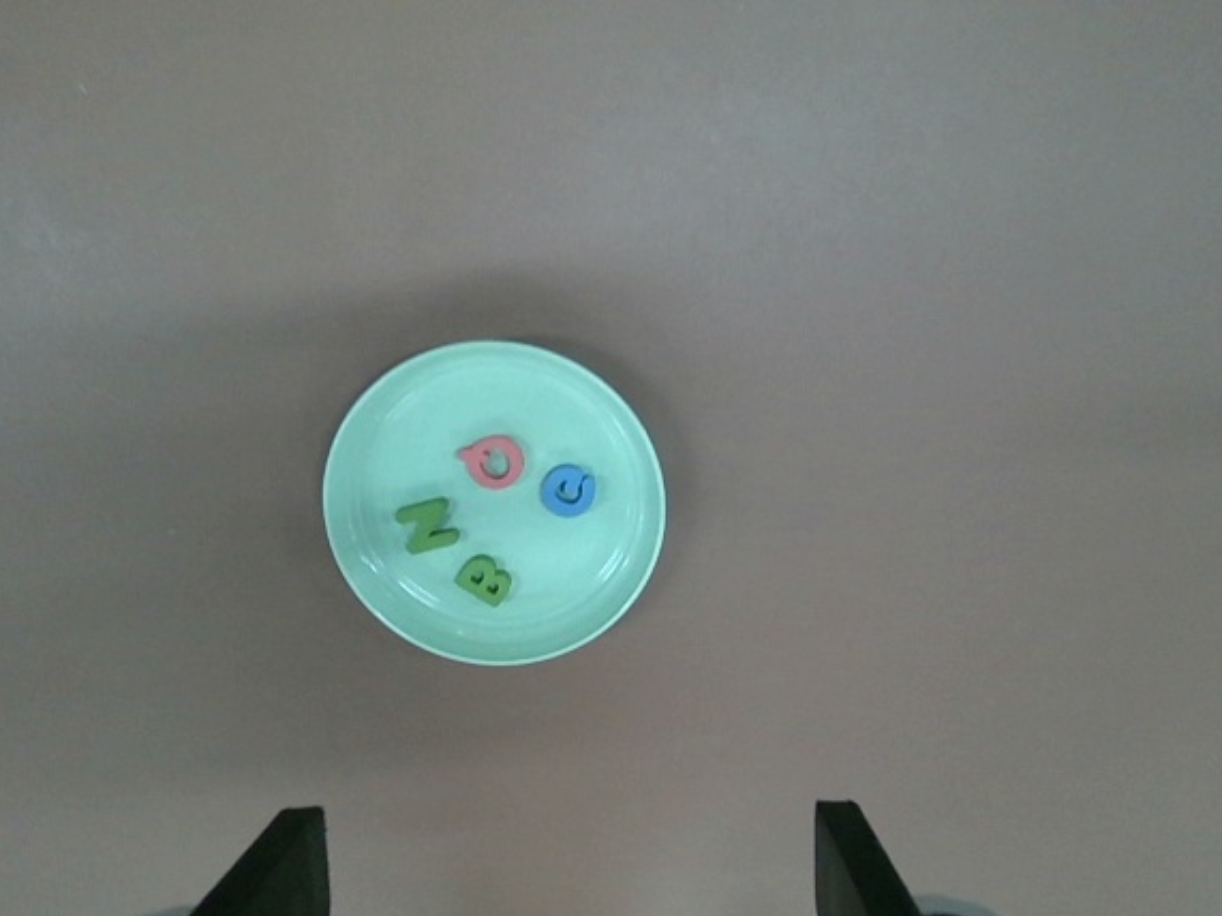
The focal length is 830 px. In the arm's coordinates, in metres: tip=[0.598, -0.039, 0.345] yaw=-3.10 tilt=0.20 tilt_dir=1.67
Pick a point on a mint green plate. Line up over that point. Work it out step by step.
Mint green plate: pixel (574, 572)
Where the gripper would land: (594, 441)
Offset right in the picture ≈ -0.013 m
Offset up in the picture ≈ -0.084 m
Picture right, in the arm's axes = (cos(yaw), sin(yaw)) = (cos(-3.10), sin(-3.10)) = (-0.999, -0.042)
Picture up, in the arm's axes = (-sin(yaw), cos(yaw)) = (0.042, -0.999)
Move = offset right × picture right + offset up × picture up = -0.013 × (-0.999, -0.042) + (-0.084) × (0.042, -0.999) = (0.009, 0.084) m
Target = tip + move = (0.598, -0.039) + (0.009, 0.084) = (0.607, 0.045) m
Distance to move = √(0.009² + 0.084²) = 0.084 m
Lined up before moving (within 0.02 m)? 0.084 ≥ 0.02, so no
